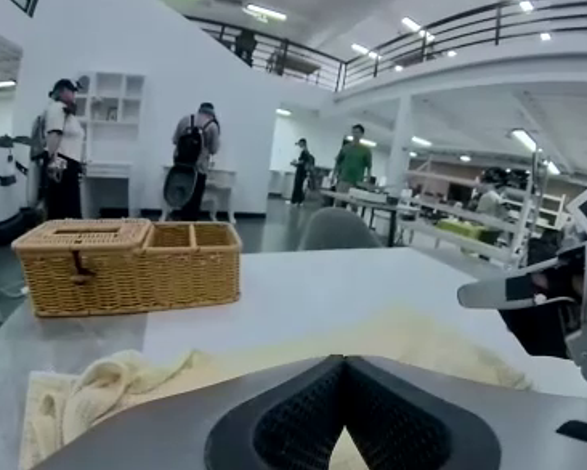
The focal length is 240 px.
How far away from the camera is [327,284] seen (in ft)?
1.488

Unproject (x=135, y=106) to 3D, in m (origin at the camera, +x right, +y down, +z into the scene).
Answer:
(-2.121, -1.647, 2.790)

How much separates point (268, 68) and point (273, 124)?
2.503 metres

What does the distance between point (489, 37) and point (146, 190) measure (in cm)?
528.8

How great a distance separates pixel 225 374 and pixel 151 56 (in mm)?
3982

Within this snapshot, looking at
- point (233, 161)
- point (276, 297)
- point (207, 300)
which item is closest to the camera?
point (207, 300)

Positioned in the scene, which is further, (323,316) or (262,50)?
(262,50)

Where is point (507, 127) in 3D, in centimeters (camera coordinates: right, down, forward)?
(406.8, -216.4, 335.9)

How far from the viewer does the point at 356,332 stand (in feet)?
1.042

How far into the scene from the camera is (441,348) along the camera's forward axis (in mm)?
271

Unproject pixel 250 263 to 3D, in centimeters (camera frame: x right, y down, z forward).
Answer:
(-8.9, 6.0, 50.6)

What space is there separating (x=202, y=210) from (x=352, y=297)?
3529 millimetres

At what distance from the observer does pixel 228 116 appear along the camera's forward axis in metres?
3.397

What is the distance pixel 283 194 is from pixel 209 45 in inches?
155.95

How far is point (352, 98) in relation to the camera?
4.626 metres

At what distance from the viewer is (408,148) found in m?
3.417

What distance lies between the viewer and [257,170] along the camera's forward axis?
3795mm

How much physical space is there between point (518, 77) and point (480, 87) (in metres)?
0.529

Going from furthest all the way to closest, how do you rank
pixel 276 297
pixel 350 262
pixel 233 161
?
pixel 233 161, pixel 350 262, pixel 276 297

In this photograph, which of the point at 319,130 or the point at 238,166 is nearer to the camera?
the point at 238,166

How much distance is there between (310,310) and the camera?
1.198 ft

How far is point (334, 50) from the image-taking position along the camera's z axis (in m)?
6.729

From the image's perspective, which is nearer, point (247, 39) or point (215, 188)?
point (215, 188)
